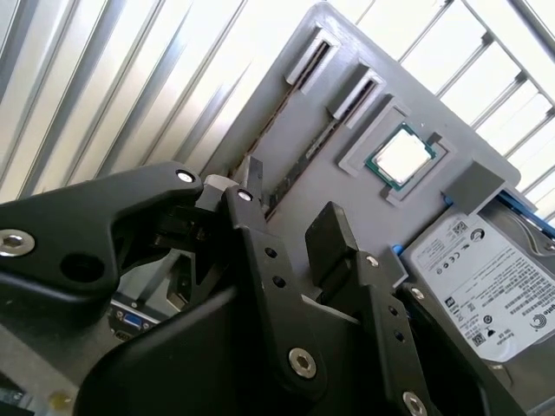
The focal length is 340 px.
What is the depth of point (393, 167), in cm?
24.1
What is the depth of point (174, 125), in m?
0.238
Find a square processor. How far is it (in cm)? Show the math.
Position in the image: (403, 155)
Edge pixels: (381, 177), (419, 138)
Size in pixels = sqrt((419 - 381)^2 + (177 - 138)^2) = 54 px
Physical size ≈ 3.6 cm
Distance = focal length * physical size / size in pixels = 340 * 3.6 / 54 = 22.7 cm
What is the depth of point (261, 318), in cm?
6.7
